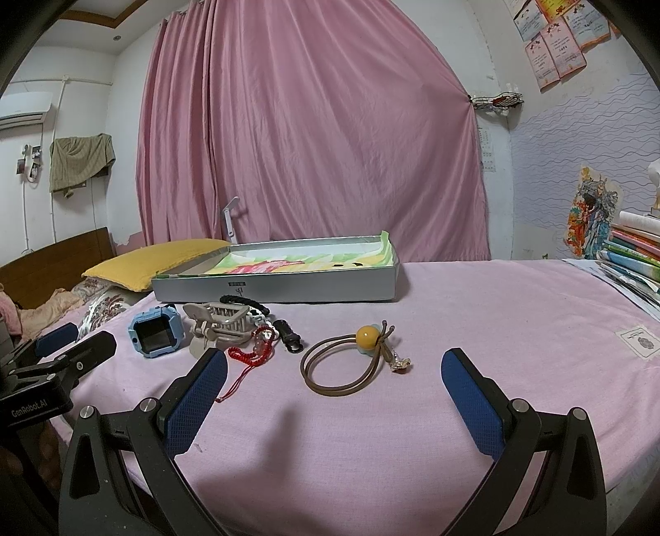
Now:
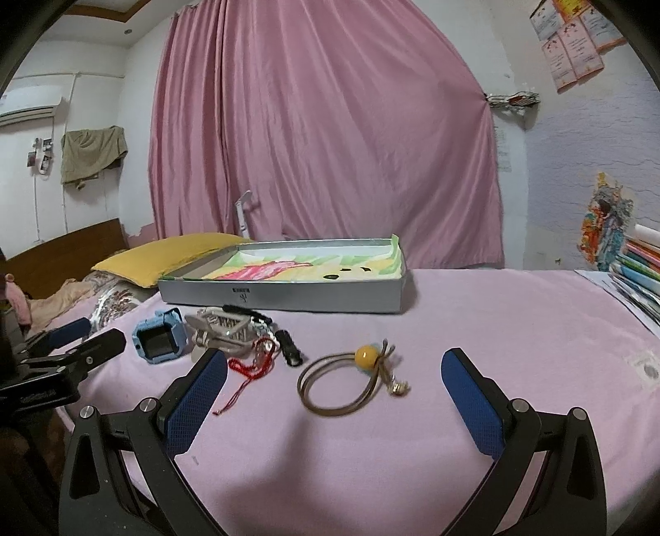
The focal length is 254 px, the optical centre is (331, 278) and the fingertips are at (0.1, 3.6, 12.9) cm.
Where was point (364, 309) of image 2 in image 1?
[360, 298]
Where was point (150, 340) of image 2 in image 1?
[146, 338]
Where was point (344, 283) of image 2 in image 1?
[339, 272]
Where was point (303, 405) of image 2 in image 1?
[307, 386]
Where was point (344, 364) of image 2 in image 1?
[345, 348]
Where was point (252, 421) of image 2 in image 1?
[255, 405]
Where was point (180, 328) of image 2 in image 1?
[177, 321]
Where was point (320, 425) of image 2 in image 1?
[322, 409]
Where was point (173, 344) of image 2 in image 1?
[170, 336]
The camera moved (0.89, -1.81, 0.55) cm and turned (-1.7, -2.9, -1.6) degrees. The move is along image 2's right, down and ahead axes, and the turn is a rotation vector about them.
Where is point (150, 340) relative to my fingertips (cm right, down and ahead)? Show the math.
Match in image 1: (146, 338)
Lens distortion: too large to triangulate
Estimated depth ≈ 18.9 cm
Right of the camera ≈ -17.1 cm
Down from the camera ≈ 5.9 cm
Offset = (right, down, depth) - fingertips = (-17.1, 5.9, 18.9) - (0.1, 3.6, 12.9) = (-17.2, 2.3, 6.0) cm
Would the fingertips close on that exact spot? no
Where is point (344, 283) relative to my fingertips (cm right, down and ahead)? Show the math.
Match in image 1: (339, 272)
Lens distortion: small
With the camera's turn undone = (339, 272) rotated by (1.7, 2.9, 1.6) degrees = (352, 265)
Disparity in y = 265 - 283 = -18 px
Pixels from centre = 265 - 278 = -13 px
Depth = (focal length × move down - pixels from centre × move ahead) / disparity = (254 × (-1.81) - (-13) × 0.55) / (-18) = (-459.74 - (-7.15)) / (-18) = -452.59 / (-18) = 25.1 cm
Right of the camera = (x - centre x) × depth / focal length = (344 - 331) × 25.1 / 254 = 1.3 cm
Down from the camera = (y - centre y) × depth / focal length = (283 - 278) × 25.1 / 254 = 0.5 cm
Offset = (right, down, depth) - fingertips = (1.3, 0.5, 25.1) - (0.1, 3.6, 12.9) = (1.2, -3.1, 12.2) cm
Would the fingertips close on that exact spot? no
